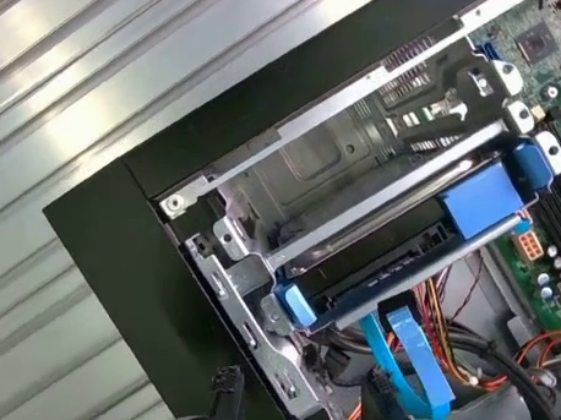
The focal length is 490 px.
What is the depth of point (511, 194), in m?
0.187
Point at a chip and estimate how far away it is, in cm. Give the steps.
Location: (538, 43)
Endpoints: (522, 52), (552, 35)
Apparent size = sqrt((552 - 522)**2 + (52 - 35)**2) = 34 px
Physical size ~ 2.3 cm
Distance = focal length * physical size / apparent size = 490 * 2.3 / 34 = 33.1 cm
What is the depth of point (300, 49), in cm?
16.8
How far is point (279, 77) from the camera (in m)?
0.168
